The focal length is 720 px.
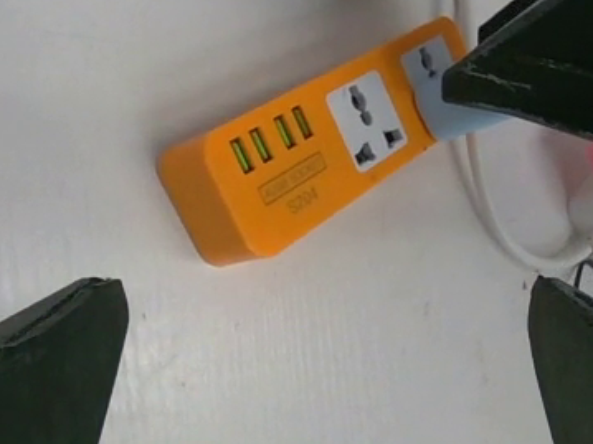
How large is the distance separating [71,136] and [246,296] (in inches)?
3.41

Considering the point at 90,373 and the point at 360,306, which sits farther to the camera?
the point at 360,306

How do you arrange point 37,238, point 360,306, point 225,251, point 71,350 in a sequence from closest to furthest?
1. point 71,350
2. point 37,238
3. point 225,251
4. point 360,306

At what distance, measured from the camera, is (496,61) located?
0.258 meters

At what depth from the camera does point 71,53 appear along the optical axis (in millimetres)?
250

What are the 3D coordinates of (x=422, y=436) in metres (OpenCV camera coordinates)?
(0.056, 0.096, 0.319)

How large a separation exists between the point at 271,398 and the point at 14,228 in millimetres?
113

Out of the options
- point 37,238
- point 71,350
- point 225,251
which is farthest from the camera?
point 225,251

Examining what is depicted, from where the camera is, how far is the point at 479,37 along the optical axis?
0.998ft

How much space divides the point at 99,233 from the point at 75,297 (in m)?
0.119

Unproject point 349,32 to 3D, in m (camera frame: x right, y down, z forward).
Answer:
(0.025, -0.089, 0.333)

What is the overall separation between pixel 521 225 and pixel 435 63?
0.122m

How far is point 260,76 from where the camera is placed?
29.7cm

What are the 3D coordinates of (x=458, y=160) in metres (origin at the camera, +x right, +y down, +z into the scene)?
(0.083, -0.031, 0.365)

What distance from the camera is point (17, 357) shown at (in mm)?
103

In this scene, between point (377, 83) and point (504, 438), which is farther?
point (504, 438)

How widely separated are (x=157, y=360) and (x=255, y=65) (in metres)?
0.125

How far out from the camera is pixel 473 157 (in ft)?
1.212

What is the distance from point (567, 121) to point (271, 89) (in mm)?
119

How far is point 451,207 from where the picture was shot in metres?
0.357

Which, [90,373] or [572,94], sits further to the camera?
[572,94]

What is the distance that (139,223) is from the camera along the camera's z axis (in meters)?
0.255

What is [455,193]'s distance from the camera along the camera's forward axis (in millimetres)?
360
